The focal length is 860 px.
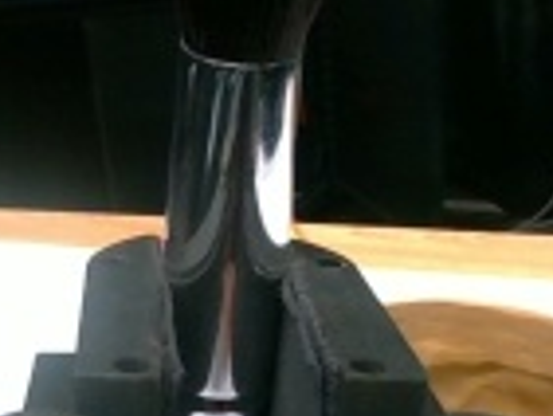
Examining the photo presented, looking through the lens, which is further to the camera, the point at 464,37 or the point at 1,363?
the point at 464,37

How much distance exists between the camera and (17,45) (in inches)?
59.54

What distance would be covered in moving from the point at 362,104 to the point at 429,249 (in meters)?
1.429

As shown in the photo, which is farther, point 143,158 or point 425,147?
point 425,147

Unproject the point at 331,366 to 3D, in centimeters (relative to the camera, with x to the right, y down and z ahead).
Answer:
(0.5, 1.4, 7.8)

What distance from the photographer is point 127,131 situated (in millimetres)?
1584

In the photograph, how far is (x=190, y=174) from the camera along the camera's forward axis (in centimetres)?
9.1

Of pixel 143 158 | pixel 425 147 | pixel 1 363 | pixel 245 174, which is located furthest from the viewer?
pixel 425 147

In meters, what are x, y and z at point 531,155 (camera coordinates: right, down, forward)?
(0.485, -0.098, 1.770)

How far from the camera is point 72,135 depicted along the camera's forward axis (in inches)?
61.12

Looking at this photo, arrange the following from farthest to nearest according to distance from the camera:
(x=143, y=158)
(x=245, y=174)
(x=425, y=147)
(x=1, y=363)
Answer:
1. (x=425, y=147)
2. (x=143, y=158)
3. (x=1, y=363)
4. (x=245, y=174)

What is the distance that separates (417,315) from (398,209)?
1.647 metres

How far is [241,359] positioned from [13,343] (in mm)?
349

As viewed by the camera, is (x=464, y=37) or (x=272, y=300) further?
(x=464, y=37)

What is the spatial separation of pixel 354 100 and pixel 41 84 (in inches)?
27.91

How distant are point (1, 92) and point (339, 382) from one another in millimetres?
1592

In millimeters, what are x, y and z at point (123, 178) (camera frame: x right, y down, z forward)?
(-290, -55, 1591)

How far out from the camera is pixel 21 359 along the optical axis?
40.0cm

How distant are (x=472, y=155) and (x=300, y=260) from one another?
176.1 cm

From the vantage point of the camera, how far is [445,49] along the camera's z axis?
1761 millimetres

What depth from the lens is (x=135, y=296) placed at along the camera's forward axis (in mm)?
90

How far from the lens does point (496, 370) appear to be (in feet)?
0.793

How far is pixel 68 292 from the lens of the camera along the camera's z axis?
0.465m
